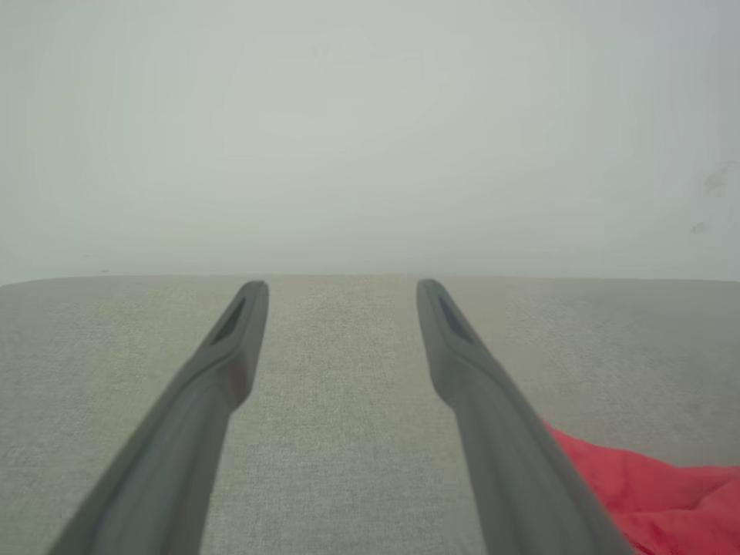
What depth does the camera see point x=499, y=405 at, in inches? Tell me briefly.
From the lens, point x=499, y=405 is about 2.7 in away.

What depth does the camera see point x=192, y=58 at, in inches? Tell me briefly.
From the lens, point x=192, y=58 is about 19.4 in away.

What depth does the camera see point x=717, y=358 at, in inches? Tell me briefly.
From the lens, point x=717, y=358 is about 13.8 in away.

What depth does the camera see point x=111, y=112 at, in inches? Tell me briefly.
From the lens, point x=111, y=112 is about 20.2 in away.

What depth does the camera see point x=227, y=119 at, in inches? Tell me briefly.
From the lens, point x=227, y=119 is about 21.1 in away.

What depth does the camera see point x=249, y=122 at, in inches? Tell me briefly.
From the lens, point x=249, y=122 is about 21.3 in away.

